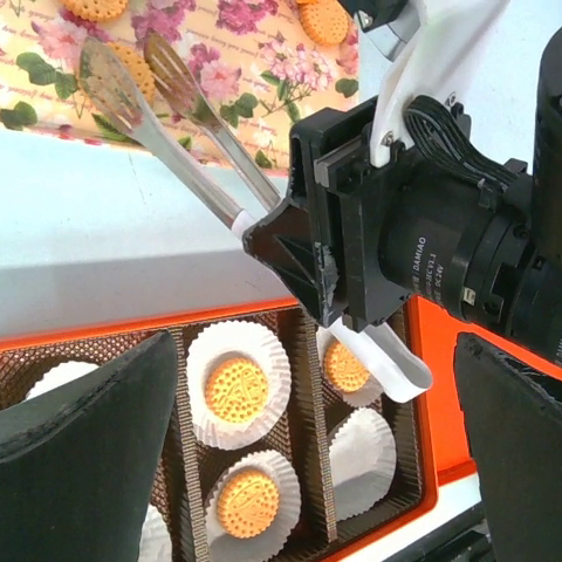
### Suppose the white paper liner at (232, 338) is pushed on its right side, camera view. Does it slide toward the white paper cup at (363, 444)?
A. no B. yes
A.

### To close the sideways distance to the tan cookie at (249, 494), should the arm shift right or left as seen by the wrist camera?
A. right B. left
B.

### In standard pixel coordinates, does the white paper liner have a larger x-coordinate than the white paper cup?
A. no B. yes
A.

